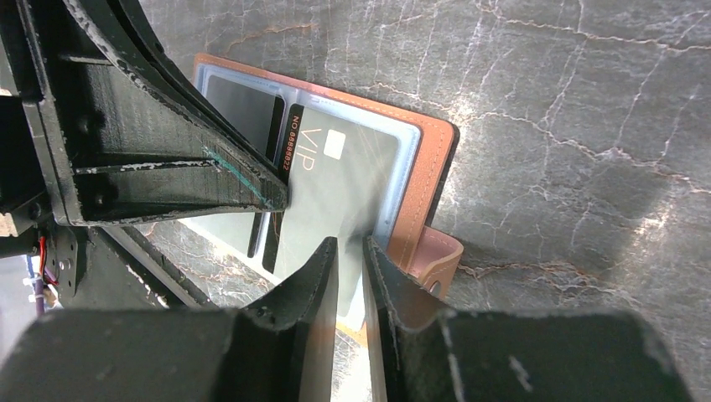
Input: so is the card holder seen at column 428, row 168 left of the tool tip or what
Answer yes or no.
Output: no
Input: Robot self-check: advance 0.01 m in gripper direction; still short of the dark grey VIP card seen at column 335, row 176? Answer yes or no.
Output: yes
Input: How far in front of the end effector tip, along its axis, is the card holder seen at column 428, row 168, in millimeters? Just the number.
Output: 13
